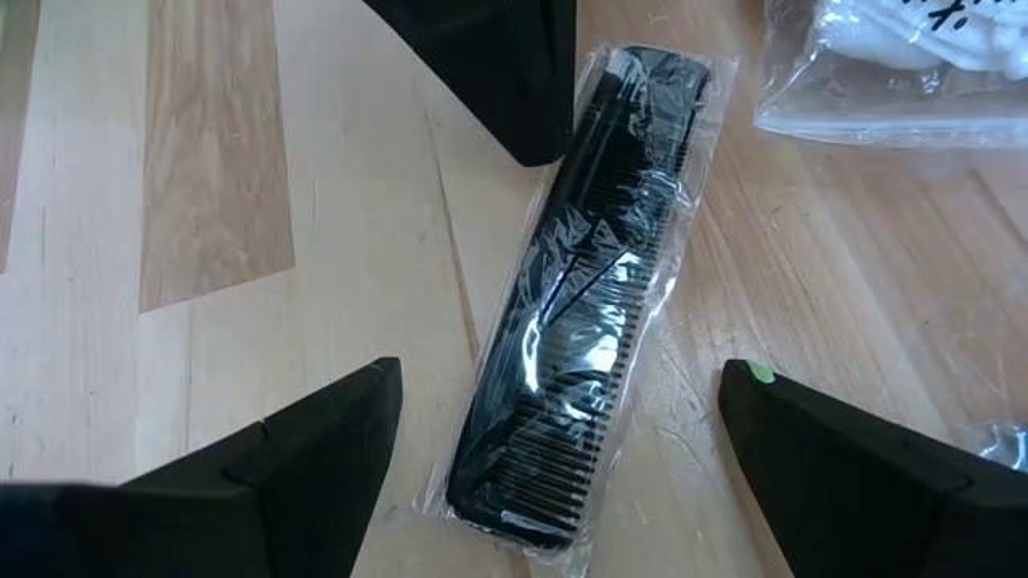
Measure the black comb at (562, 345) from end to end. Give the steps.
Real size: about 12.9 cm
Edge pixels: (503, 535), (656, 50)
Apparent size = sqrt((656 - 503)^2 + (535 - 50)^2) = 509 px
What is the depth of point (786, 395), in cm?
8.6
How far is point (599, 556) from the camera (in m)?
0.10
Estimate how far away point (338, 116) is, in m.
0.15
